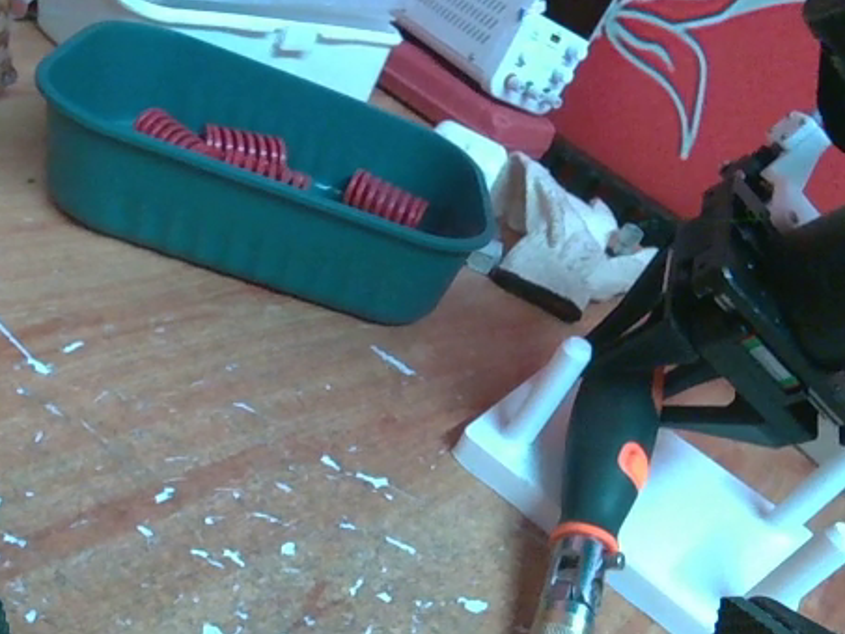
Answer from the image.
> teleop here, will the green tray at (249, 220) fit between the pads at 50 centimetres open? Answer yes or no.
yes
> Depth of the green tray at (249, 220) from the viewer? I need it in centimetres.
35.5 centimetres
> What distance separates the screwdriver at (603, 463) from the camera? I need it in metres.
0.294 metres
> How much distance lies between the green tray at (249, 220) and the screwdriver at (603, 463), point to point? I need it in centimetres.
19.8 centimetres
